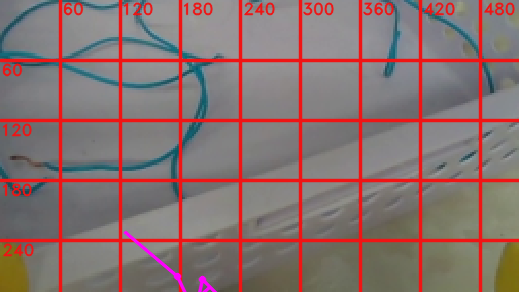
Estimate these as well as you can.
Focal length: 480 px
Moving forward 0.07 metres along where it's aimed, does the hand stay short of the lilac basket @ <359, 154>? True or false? false
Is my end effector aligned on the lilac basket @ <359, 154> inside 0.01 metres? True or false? false
